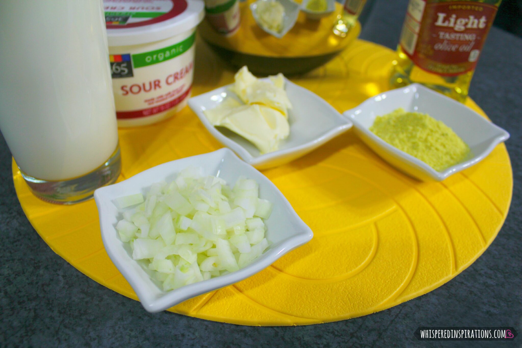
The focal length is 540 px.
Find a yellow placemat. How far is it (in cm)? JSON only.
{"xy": [330, 197], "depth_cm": 41.4}
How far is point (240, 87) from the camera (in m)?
0.458
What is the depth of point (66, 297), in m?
0.335
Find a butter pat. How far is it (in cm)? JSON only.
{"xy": [255, 111], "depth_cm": 42.9}
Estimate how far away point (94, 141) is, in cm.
36.8
